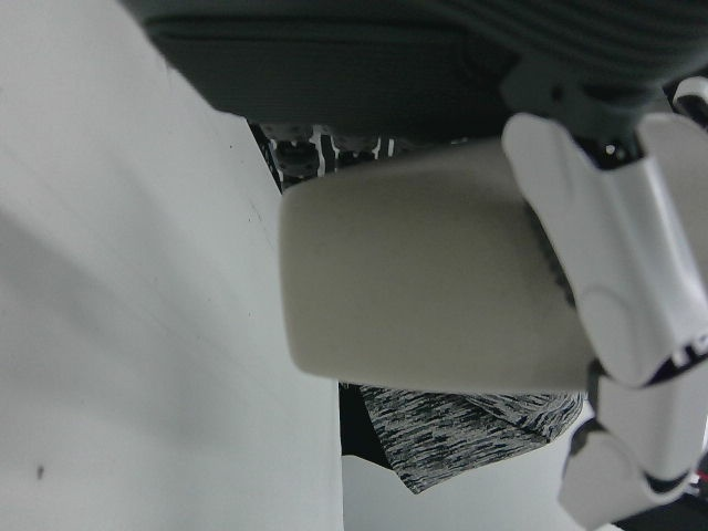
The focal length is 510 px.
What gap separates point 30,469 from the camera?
0.28 metres

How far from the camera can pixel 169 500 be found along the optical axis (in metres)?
0.42

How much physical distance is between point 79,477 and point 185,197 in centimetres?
27.0

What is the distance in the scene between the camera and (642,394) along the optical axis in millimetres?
85

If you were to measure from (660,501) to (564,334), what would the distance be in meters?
0.04

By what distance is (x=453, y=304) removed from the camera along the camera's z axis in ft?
0.36

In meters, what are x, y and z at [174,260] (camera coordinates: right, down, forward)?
(-0.164, -0.002, 0.463)

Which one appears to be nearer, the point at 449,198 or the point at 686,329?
the point at 686,329

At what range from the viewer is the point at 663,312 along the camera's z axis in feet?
0.25

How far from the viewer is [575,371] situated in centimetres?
11.0

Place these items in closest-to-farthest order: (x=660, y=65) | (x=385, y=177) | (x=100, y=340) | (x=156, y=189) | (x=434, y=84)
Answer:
(x=660, y=65) < (x=434, y=84) < (x=385, y=177) < (x=100, y=340) < (x=156, y=189)

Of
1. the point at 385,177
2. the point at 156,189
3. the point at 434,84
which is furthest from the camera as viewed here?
the point at 156,189

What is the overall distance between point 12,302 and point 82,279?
63 mm

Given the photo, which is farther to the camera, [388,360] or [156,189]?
[156,189]

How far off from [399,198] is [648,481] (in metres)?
0.07

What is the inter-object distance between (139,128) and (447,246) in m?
0.41

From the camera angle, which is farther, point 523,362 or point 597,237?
point 523,362

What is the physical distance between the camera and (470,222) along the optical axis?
0.11m

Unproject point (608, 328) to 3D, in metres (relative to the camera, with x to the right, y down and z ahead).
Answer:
(0.041, 0.010, 0.082)

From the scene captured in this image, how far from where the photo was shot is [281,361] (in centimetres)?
76.2

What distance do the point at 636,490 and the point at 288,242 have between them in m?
0.09

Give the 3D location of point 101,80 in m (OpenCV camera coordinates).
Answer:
(-0.196, -0.141, 0.393)

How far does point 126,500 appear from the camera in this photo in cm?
36.1
